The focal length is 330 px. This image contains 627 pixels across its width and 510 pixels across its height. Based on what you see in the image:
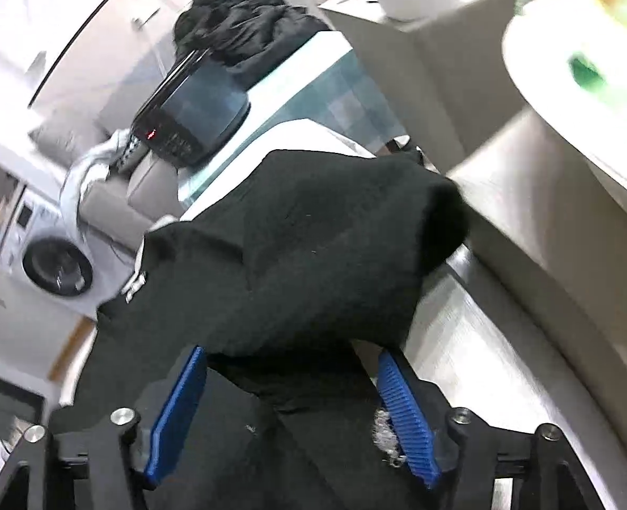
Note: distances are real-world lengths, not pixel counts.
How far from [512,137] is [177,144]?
0.811 meters

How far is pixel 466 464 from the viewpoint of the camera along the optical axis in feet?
0.184

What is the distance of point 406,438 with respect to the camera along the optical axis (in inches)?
3.15

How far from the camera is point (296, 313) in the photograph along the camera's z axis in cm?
12.9

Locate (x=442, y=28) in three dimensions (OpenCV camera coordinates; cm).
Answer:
(12.8, -21.7, 23.7)

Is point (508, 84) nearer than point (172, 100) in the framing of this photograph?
Yes

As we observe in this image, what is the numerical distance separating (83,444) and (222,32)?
1.251m

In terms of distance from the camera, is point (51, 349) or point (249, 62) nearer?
point (249, 62)

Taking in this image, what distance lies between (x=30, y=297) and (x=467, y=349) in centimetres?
297.6

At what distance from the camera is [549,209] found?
0.323 feet

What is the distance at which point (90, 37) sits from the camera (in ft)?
5.363

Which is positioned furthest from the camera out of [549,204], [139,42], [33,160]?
[139,42]

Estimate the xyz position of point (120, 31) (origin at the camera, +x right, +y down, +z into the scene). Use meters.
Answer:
(-1.448, -1.785, 1.739)

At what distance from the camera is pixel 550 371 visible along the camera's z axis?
0.116 m

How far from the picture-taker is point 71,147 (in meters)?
1.578

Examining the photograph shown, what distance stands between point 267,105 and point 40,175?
5.616 feet

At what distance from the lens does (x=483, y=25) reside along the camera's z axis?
0.758 feet
